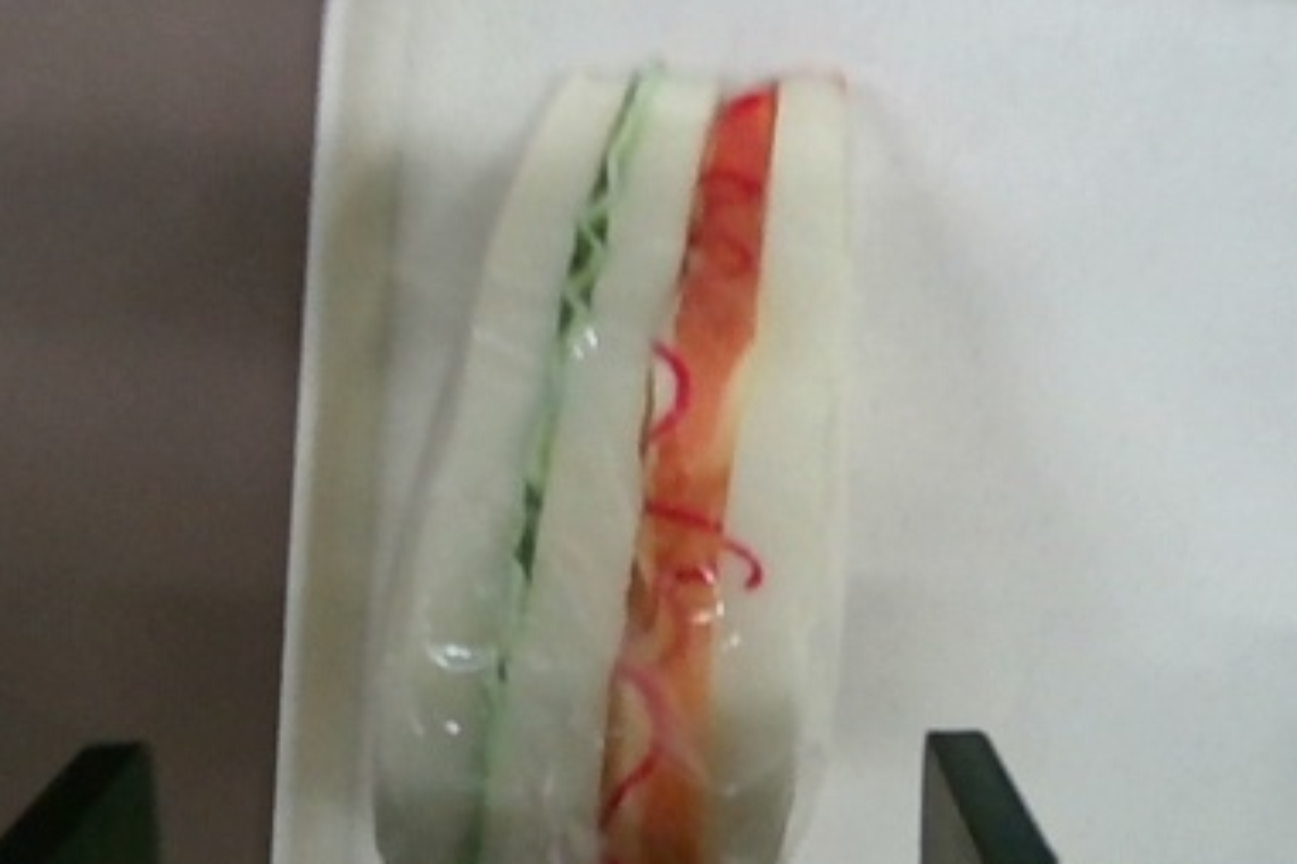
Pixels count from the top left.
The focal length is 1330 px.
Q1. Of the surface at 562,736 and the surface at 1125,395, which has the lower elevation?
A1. the surface at 1125,395

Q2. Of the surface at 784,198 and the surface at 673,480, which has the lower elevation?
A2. the surface at 784,198

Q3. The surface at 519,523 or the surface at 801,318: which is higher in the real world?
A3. the surface at 519,523

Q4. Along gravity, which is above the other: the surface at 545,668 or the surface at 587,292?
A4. the surface at 545,668

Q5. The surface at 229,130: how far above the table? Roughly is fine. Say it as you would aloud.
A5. zero centimetres

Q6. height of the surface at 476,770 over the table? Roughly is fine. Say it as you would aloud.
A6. eight centimetres

